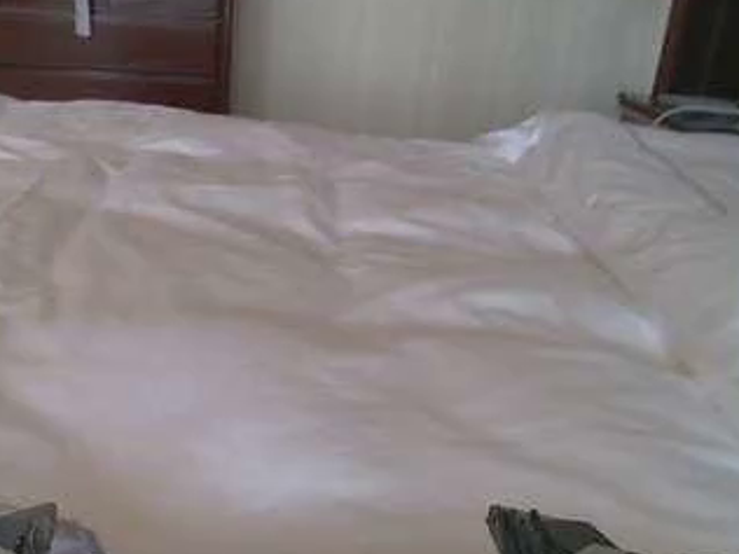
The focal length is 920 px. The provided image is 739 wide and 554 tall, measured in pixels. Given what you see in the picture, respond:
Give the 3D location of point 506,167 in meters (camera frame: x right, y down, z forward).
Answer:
(0.218, -0.179, 1.559)

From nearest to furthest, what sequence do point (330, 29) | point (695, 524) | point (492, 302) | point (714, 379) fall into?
point (695, 524) → point (714, 379) → point (492, 302) → point (330, 29)

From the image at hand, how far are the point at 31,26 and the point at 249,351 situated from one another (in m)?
2.573

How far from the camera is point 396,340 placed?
736 millimetres

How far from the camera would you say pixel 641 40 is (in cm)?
360.9

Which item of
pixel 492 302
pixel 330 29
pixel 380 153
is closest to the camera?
pixel 492 302

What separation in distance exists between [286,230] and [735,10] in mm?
2900

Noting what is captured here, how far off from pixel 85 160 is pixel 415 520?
85.3 centimetres

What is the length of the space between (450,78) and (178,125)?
2.244 m

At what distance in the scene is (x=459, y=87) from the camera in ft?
11.800

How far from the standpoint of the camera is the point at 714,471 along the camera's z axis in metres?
0.609

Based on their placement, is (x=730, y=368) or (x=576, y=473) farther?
(x=730, y=368)

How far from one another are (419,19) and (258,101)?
26.34 inches

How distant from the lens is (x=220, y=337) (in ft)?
2.307

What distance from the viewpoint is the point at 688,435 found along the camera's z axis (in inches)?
25.43

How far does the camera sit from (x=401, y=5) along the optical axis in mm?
3471

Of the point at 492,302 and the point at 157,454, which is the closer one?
the point at 157,454

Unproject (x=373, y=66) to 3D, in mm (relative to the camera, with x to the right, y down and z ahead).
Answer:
(3, -795, 3536)

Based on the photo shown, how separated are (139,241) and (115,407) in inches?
13.74

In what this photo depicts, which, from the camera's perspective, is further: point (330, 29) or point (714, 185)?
point (330, 29)

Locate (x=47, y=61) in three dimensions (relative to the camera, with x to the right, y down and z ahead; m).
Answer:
(-1.060, -0.714, 2.927)

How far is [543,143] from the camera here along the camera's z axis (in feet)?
5.079

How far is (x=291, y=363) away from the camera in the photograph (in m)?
0.677
